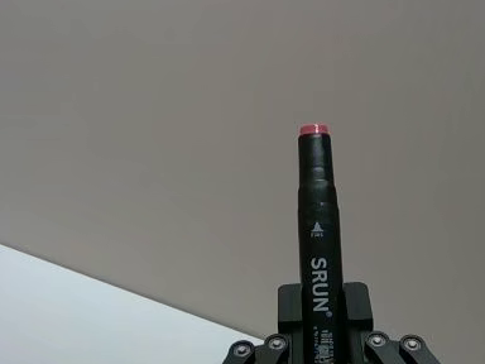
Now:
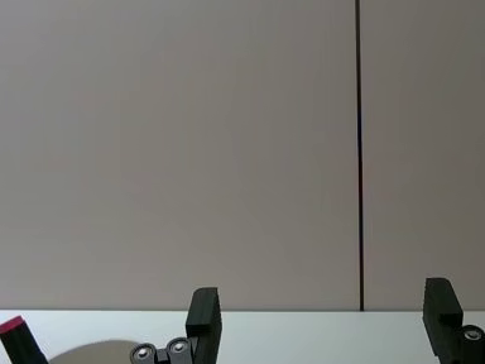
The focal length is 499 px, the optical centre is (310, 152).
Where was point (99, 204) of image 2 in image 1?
[269, 197]
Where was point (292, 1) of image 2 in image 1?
out of view
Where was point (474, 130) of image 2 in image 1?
out of view
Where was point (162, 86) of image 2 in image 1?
[397, 66]
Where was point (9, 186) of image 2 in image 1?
[172, 146]
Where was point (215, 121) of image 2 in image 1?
[457, 130]
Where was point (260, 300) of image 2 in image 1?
out of view
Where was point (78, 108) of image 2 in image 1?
[281, 70]
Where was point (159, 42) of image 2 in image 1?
[412, 5]
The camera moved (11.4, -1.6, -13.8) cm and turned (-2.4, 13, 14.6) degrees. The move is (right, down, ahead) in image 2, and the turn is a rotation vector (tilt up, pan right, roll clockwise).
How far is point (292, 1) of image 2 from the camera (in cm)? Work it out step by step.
Match in image 1: out of view, so can't triangulate
Depth ≈ 48.4 cm
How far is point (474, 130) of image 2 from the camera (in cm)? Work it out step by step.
Match in image 1: out of view, so can't triangulate
Depth ≈ 50.3 cm
